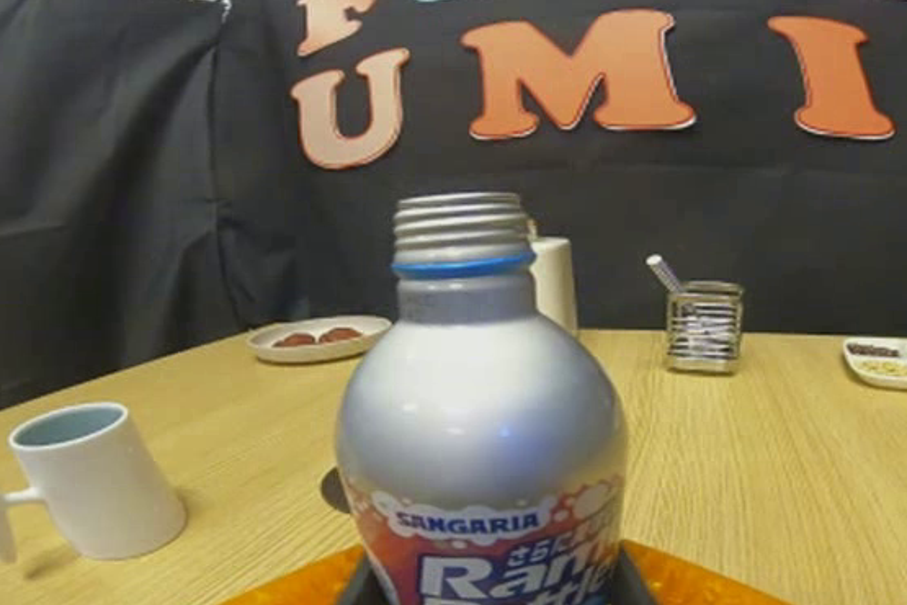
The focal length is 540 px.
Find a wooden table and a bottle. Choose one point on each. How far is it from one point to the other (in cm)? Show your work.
Wooden table: at (894, 491), depth ≈ 23.4 cm
Bottle: at (482, 457), depth ≈ 9.4 cm
Gap in the image plane ≈ 24.7 cm
Depth gap = 23.4 - 9.4 = 14.0 cm
Total distance = sqrt(gap in the image plane^2 + depth gap^2) = sqrt(24.7^2 + 14.0^2) = 28.4 cm
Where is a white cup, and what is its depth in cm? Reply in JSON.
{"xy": [93, 479], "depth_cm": 20.7}
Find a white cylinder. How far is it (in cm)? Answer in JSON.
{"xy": [554, 282], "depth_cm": 56.7}
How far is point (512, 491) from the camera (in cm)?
9.5
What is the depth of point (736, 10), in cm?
54.6
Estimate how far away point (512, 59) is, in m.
0.71
